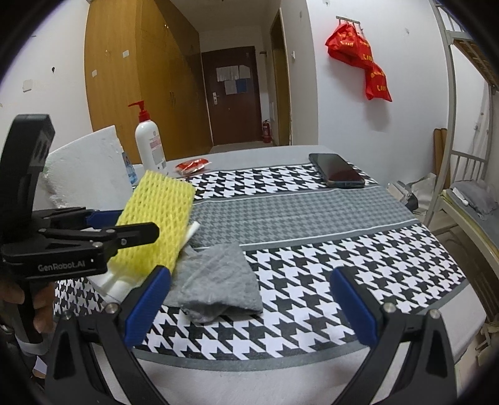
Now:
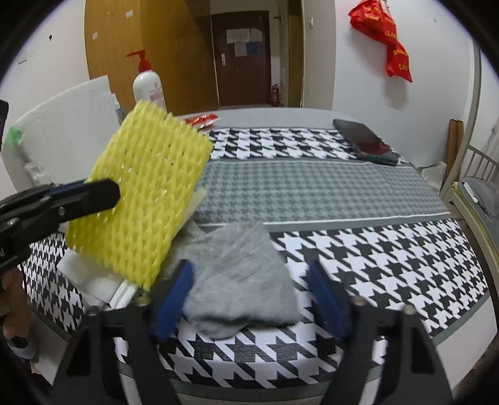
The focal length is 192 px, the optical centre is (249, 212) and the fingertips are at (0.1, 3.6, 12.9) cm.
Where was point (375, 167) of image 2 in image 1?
[342, 191]
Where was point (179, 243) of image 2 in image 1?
[178, 259]
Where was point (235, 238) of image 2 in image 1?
[217, 253]
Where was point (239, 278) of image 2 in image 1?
[218, 280]
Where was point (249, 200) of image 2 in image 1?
[231, 229]
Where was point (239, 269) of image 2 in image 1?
[218, 273]
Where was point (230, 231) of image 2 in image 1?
[215, 250]
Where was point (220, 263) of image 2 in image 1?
[205, 269]
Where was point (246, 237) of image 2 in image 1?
[225, 252]
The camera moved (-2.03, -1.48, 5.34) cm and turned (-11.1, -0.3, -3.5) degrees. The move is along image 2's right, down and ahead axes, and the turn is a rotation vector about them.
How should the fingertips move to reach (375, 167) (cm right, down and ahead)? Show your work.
Same point in image 1: (342, 191)
Lens distortion: too large to triangulate
Depth ~ 22.3 cm
Right of the camera ~ 17.9 cm
Down from the camera ~ -6.4 cm
Offset = (right, down, depth) - fingertips = (17.9, -6.4, 22.3) - (0.1, 3.6, 12.9) = (17.8, -10.0, 9.4) cm
Between the fingers? no
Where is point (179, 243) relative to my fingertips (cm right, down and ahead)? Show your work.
Same point in image 1: (178, 259)
Lens distortion: too large to triangulate
Depth ~ 13.5 cm
Right of the camera ~ -5.3 cm
Down from the camera ~ 2.3 cm
Offset = (right, down, depth) - fingertips = (-5.3, 2.3, 13.5) - (0.1, 3.6, 12.9) = (-5.4, -1.3, 0.6) cm
Between the fingers? no
